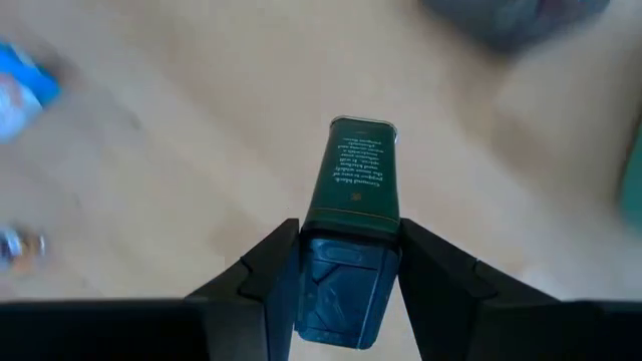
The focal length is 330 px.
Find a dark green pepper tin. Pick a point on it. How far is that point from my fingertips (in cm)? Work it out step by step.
Where the fingertips would meet: pixel (350, 233), depth ≈ 10.9 cm
Dark green pepper tin: pixel (351, 255), depth ≈ 9.3 cm
Ahead = object depth - fingertip depth = 9.3 - 10.9 = -1.6 cm
Right of the fingertips ≈ -0.1 cm
Down from the fingertips ≈ 0.4 cm
Straight-line distance = √(ahead² + right² + down²) = √((-1.6)² + (-0.1)² + 0.4²) = 1.7 cm
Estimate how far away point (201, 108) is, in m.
0.31
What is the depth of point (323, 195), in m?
0.10
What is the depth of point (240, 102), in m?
0.31
